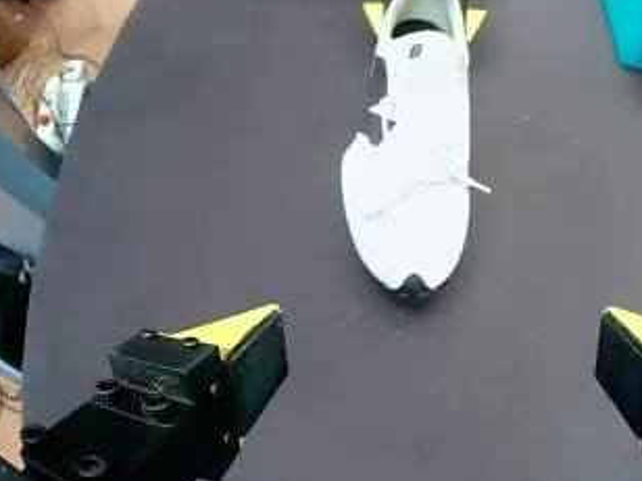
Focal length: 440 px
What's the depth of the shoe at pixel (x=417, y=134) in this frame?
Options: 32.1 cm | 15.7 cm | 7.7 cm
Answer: 32.1 cm
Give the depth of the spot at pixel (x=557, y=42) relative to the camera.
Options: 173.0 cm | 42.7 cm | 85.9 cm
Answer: 42.7 cm
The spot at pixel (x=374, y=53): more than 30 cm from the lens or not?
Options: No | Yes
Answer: Yes
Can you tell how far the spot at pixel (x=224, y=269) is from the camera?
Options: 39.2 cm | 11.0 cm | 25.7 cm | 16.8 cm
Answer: 39.2 cm
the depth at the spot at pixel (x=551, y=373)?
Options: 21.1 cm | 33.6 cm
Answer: 33.6 cm
